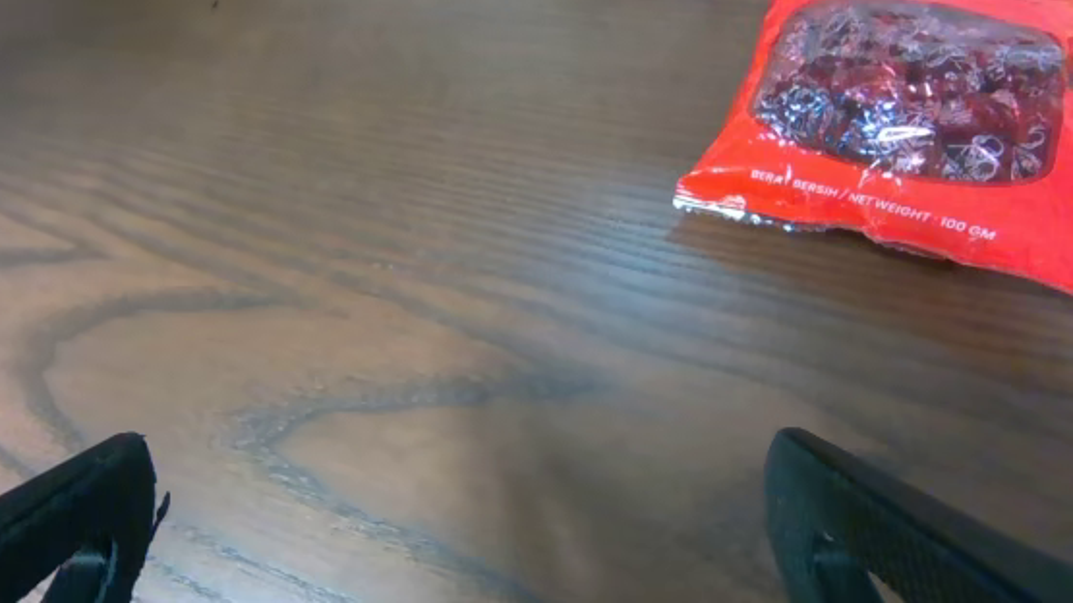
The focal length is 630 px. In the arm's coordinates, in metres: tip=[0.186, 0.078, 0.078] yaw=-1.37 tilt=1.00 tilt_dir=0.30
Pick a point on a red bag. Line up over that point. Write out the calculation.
Red bag: at (894, 138)
Spot straight below the gripper: (499, 555)
Error right in the picture ≈ 0.121 m
Error up in the picture ≈ 0.105 m
Picture right, in the arm's axes = (cos(yaw), sin(yaw)) = (cos(-1.37), sin(-1.37)) = (0.199, -0.980)
Picture up, in the arm's axes = (-sin(yaw), cos(yaw)) = (0.980, 0.199)
Move = error right × picture right + error up × picture up = 0.121 × (0.199, -0.980) + 0.105 × (0.980, 0.199) = (0.127, -0.098) m
Target = tip + move = (0.186, 0.078) + (0.127, -0.098) = (0.313, -0.020) m
Length of the move = √(0.127² + (-0.098)²) = 0.160 m
Lined up before moving (within 0.02 m)? 0.160 ≥ 0.02, so no
